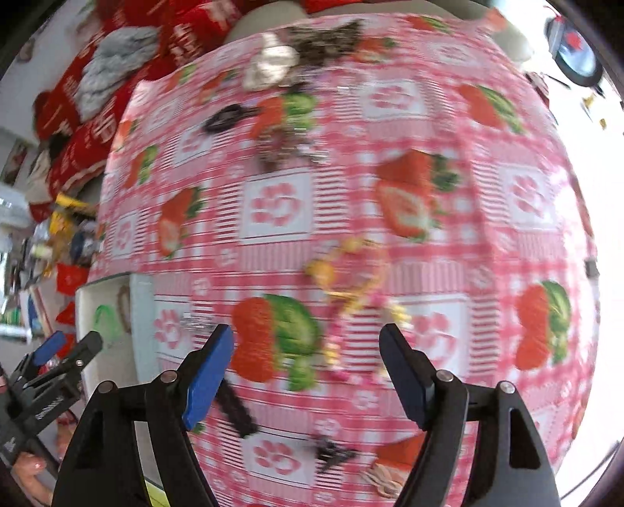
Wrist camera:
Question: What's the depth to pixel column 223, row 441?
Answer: 7.6 in

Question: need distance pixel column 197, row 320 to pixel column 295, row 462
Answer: 6.7 in

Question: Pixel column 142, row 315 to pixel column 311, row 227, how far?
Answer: 8.1 in

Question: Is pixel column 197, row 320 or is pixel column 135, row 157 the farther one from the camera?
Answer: pixel column 135, row 157

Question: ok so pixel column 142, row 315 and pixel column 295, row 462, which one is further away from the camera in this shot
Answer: pixel column 142, row 315

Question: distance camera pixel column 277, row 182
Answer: 8.7 in

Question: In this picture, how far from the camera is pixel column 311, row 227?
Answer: 8.0 in

